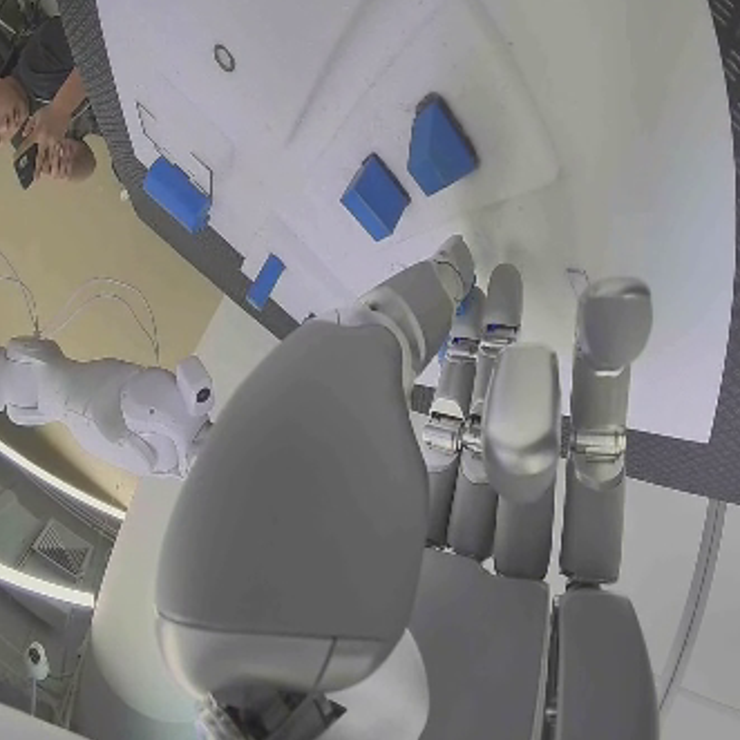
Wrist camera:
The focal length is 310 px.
### Is point (296, 106) nearer the camera than point (636, 215), or is it the reverse?
point (636, 215)

### Roughly how far is point (244, 137) from point (526, 220) in the actual scene?
5.9 in

### Tell me which of point (526, 220) and point (206, 206) sits nearer to the lens.
point (526, 220)

### In terms of distance to the camera, which is greater: point (173, 179) or point (244, 137)?
point (173, 179)

### Estimate the distance that separates point (173, 179) and point (636, 215).
12.4 in

### What's the camera depth reading for point (343, 57)?
3.3 in

